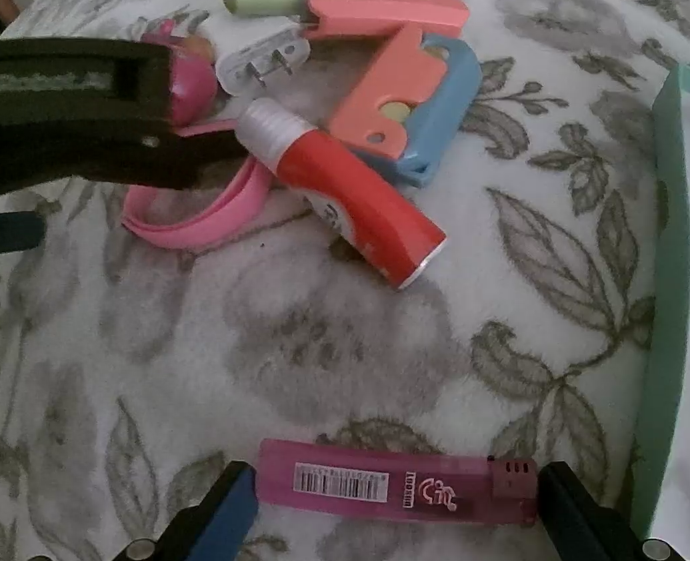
Estimate depth: point (60, 413). Report lengths in millimeters. Return JSON.
=> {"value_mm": 135}
From where this photo was taken, how far away is point (431, 149)? Report lengths in millimeters. Return JSON.
=> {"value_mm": 126}
Work out how far point (373, 92) is from the camera's viewpoint. Report lengths in millimeters. Return JSON.
=> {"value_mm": 132}
Point (284, 308) — depth? Report lengths in millimeters. Return JSON.
=> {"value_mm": 132}
Point (431, 149) to point (60, 413), how far? Report lengths in millimeters. Return JSON.
=> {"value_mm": 173}
Give me the range from the camera to point (683, 362). Report lengths in millimeters. Return JSON.
=> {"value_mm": 78}
